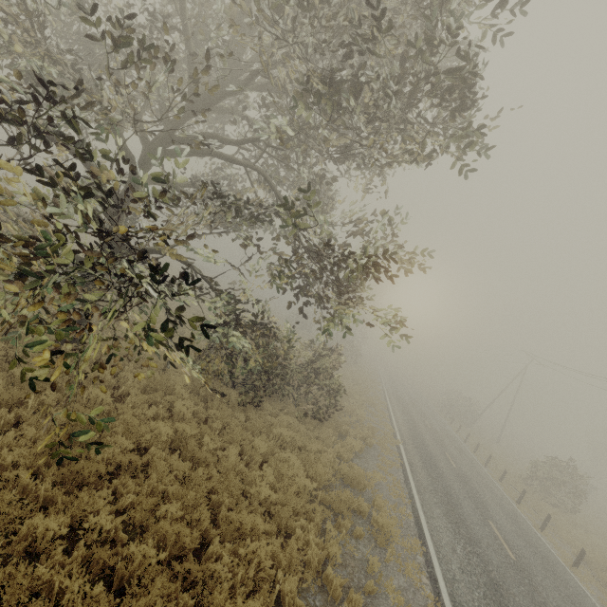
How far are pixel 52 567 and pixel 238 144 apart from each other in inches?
377

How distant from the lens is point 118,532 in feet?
17.0

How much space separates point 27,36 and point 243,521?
1052cm

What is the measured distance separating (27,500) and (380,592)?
23.6 ft

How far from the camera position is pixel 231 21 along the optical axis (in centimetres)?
530

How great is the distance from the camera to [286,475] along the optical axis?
8.57 m

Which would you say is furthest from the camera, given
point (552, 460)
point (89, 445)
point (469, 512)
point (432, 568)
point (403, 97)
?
point (552, 460)

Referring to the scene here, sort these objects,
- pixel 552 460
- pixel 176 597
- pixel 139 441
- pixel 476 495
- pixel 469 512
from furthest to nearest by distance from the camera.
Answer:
pixel 552 460 → pixel 476 495 → pixel 469 512 → pixel 139 441 → pixel 176 597

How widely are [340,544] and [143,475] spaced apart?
5038 mm

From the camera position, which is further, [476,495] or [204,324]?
[476,495]

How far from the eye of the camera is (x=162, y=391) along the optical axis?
993 cm

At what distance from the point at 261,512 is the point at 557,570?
1318cm

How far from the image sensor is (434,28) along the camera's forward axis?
190 inches

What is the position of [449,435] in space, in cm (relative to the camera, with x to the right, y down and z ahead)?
(1270, 1154, 2647)

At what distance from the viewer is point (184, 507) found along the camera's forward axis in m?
6.07

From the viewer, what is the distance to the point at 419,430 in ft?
74.2

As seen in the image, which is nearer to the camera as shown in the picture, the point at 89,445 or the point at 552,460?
the point at 89,445

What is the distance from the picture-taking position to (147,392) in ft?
31.5

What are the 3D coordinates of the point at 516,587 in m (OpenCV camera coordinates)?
(6.48, 8.64, 9.23)

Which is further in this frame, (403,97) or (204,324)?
(403,97)
